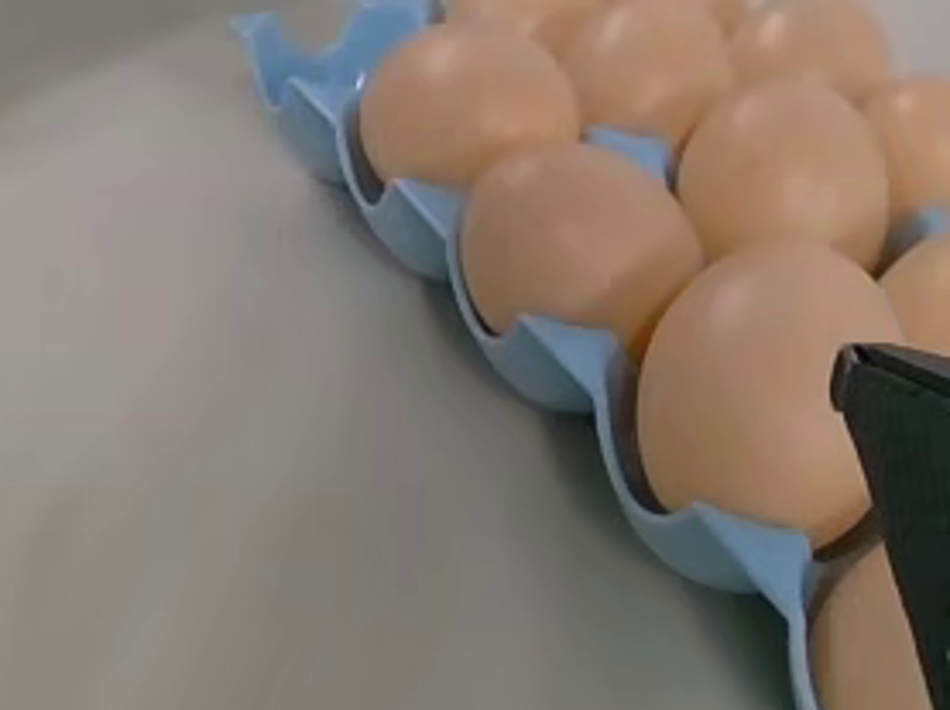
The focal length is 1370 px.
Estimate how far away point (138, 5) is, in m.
0.413
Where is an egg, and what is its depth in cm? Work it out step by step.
Position in the image: (735, 423)
Edge pixels: (741, 513), (786, 242)
Size in pixels = sqrt((786 - 741)^2 + (513 - 242)^2) = 275 px
Real size ≈ 4.6 cm
Depth = focal length * real size / size in pixels = 1370 * 4.6 / 275 = 22.9 cm
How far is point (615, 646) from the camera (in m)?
0.225
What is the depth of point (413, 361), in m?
0.284
